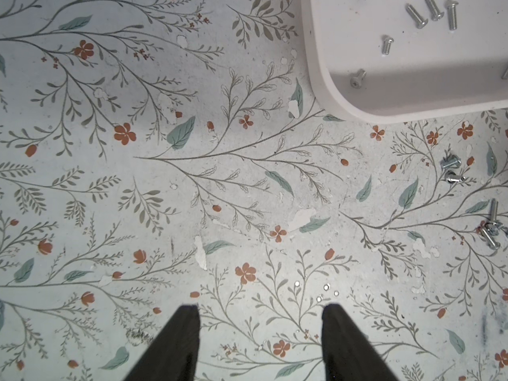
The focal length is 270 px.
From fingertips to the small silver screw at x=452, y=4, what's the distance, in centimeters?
I'd put it at 30.6 cm.
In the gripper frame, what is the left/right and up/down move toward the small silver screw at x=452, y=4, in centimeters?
Move 17.6 cm to the right and 10.2 cm up.
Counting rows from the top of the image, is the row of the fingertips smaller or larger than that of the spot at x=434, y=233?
The row number is larger for the fingertips.
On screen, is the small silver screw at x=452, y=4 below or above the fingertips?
In the picture, the small silver screw at x=452, y=4 is above the fingertips.
